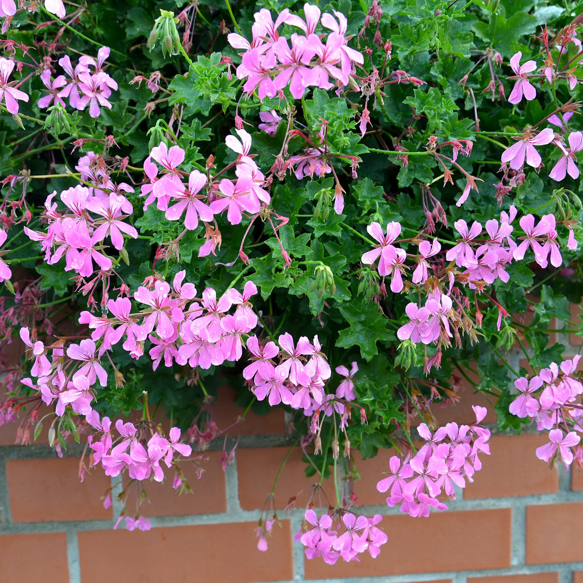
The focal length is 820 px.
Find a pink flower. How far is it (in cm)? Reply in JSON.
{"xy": [190, 203], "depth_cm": 71.8}
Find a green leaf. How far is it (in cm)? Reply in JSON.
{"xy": [364, 328], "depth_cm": 82.0}
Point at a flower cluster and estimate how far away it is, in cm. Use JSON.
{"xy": [197, 181], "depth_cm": 70.2}
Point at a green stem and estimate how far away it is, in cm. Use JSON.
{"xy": [78, 32], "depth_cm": 84.9}
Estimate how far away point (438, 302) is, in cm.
75.2
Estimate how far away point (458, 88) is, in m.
0.869
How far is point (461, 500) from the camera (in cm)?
109.0
